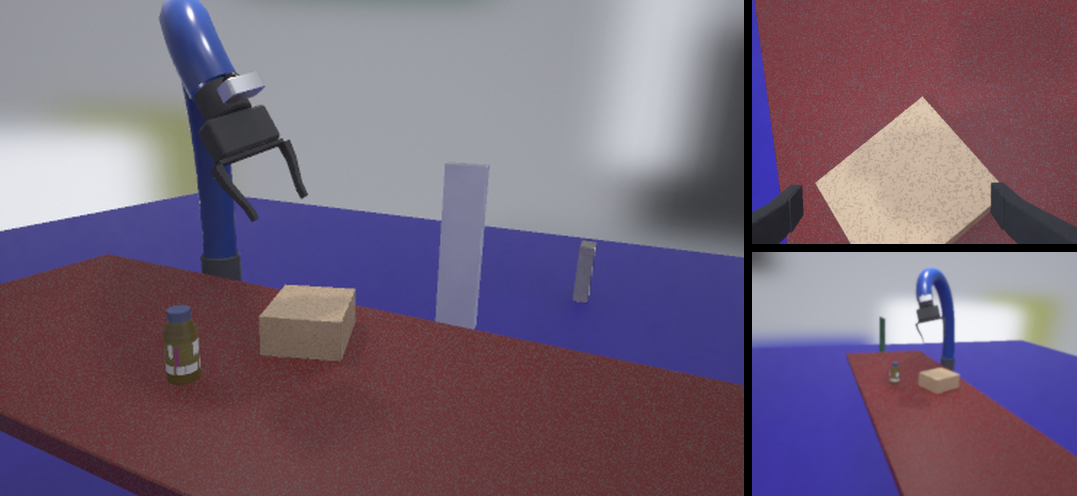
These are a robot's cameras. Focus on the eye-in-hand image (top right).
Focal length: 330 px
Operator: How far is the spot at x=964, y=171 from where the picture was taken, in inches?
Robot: 12.1 in.
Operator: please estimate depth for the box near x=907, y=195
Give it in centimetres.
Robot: 31.0 cm.
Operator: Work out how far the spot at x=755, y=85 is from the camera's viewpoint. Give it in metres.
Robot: 1.497 m.
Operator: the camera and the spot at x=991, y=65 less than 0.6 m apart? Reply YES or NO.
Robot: YES.
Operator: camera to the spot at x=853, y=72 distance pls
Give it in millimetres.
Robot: 443 mm.
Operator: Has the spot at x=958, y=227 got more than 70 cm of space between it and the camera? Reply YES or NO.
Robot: NO.
